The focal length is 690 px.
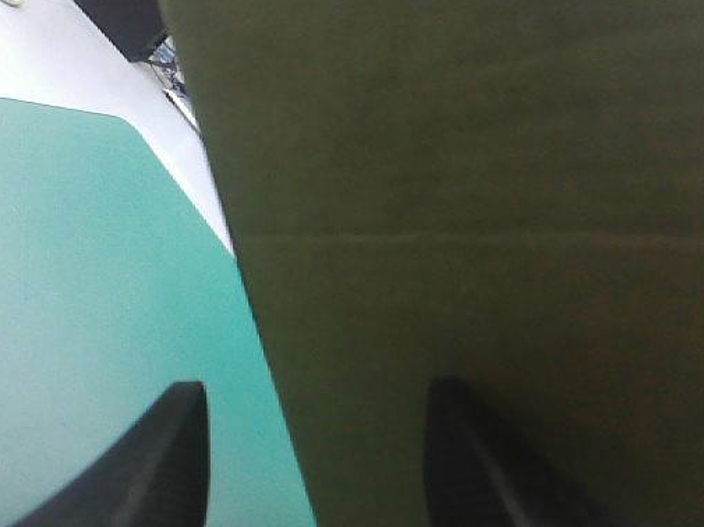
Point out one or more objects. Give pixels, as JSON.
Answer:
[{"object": "brown panel", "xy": [502, 156]}]

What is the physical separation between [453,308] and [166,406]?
1.93 inches

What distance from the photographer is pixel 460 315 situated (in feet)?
0.384

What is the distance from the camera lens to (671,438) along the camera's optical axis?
0.103m

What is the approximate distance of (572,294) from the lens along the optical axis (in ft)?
0.338

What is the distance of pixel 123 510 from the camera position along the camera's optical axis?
0.077m

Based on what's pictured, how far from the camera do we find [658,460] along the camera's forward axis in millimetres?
106

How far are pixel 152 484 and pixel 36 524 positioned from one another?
0.014 m

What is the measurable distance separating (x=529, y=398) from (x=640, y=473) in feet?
0.062

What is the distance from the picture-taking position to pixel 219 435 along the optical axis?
590 mm

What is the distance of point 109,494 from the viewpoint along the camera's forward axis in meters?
0.080

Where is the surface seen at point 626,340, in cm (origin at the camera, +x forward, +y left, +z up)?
(10.1, -3.9, -1.1)

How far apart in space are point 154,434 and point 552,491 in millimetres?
52

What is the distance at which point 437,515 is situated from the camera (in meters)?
0.112

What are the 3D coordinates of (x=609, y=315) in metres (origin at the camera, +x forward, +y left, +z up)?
(0.101, -0.037, -0.007)
